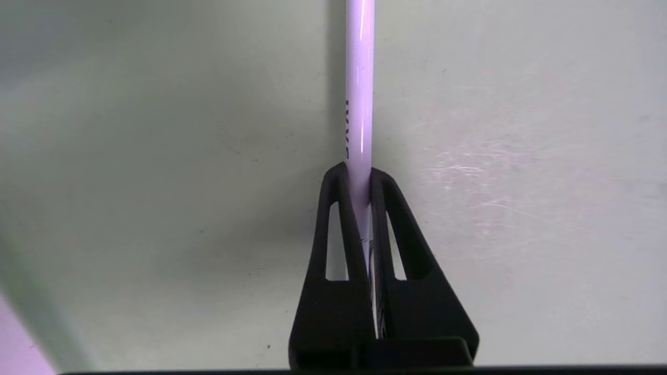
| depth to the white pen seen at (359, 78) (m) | 0.12 |
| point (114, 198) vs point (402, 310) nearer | point (402, 310) |
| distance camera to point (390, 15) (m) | 0.12 |
